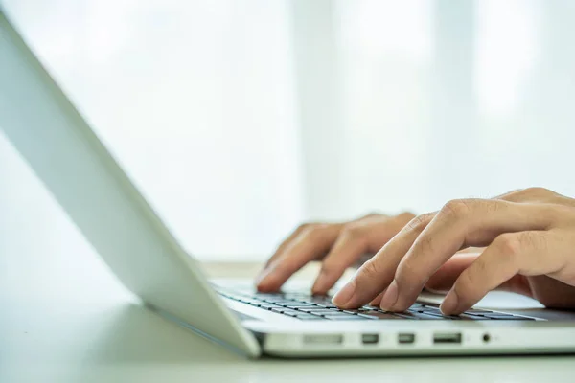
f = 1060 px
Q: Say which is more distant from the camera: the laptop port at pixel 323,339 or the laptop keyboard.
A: the laptop keyboard
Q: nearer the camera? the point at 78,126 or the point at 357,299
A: the point at 78,126
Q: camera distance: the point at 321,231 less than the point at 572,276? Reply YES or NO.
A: NO
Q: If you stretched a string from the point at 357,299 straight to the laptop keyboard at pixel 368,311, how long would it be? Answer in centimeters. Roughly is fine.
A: about 1 centimetre
